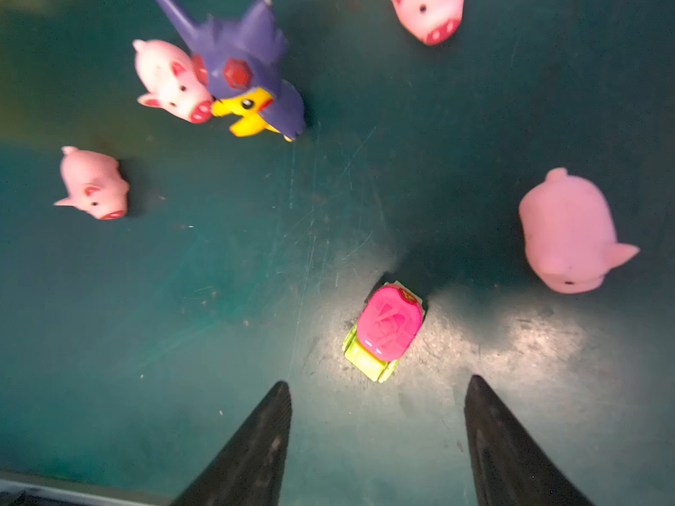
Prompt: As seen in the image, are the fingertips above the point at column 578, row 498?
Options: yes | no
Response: yes

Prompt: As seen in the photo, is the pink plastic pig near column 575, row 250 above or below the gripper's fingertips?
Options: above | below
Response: above

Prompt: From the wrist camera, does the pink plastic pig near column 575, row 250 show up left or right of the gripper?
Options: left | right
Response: right

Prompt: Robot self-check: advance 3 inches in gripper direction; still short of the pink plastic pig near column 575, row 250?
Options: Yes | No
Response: No

